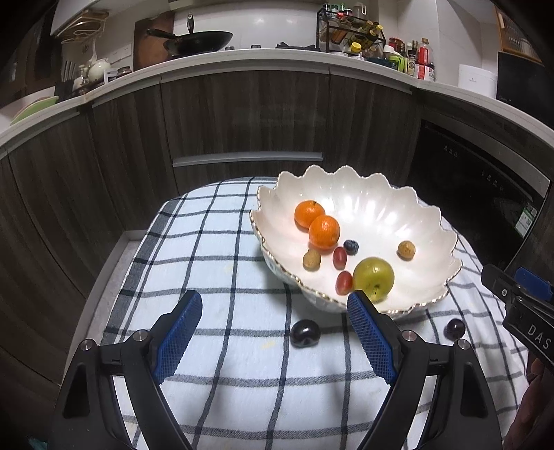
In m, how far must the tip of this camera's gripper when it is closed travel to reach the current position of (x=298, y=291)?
0.12

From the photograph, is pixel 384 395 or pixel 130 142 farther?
pixel 130 142

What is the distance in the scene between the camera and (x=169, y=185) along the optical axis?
2.592ft

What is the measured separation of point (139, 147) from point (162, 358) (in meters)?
0.87

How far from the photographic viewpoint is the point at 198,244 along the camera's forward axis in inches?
11.47

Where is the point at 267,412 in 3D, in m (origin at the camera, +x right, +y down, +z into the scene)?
(-0.006, 0.150, 0.135)

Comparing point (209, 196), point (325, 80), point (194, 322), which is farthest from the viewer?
point (325, 80)

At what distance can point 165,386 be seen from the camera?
0.467 feet

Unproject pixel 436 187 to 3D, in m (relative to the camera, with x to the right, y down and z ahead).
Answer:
(0.599, -0.179, 0.603)

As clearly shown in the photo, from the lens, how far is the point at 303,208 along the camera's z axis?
0.30m

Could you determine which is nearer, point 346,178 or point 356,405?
point 356,405

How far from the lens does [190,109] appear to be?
604 millimetres

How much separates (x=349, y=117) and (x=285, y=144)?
0.26 meters

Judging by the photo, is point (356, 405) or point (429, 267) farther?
point (429, 267)

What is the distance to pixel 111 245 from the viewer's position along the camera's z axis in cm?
80.4

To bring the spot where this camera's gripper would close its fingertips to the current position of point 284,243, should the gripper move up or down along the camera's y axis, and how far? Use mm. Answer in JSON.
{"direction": "up", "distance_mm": 24}

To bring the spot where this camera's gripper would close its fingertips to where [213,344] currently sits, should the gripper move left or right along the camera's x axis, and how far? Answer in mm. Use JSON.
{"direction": "left", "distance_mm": 60}

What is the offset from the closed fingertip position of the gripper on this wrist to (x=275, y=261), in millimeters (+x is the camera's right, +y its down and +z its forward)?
(1, -13, 52)

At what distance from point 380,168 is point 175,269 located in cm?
86.4

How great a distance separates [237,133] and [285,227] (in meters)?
0.54

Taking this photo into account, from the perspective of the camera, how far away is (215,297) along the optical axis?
228mm

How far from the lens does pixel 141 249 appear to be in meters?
0.27

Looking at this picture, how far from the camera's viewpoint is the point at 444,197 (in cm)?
56.9

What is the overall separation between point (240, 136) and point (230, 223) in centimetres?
49.8

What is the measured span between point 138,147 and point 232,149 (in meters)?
0.39

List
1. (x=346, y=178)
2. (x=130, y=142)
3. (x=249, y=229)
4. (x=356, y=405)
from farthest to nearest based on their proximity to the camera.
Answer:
(x=130, y=142) → (x=346, y=178) → (x=249, y=229) → (x=356, y=405)

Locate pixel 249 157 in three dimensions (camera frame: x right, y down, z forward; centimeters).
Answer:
(-9.3, -28.9, 74.4)
